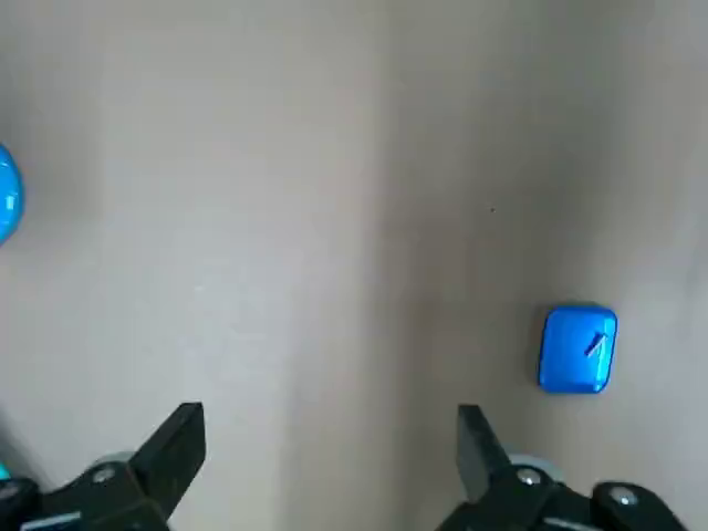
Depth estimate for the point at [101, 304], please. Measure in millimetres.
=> About 495 millimetres.
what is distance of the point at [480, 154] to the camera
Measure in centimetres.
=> About 49.1 centimetres.
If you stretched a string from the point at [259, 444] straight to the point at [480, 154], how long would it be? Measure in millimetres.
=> About 439 millimetres.
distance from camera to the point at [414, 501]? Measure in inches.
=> About 21.8 inches.
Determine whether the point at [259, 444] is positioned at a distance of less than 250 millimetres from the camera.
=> No.
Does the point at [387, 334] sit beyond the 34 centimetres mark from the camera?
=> Yes.
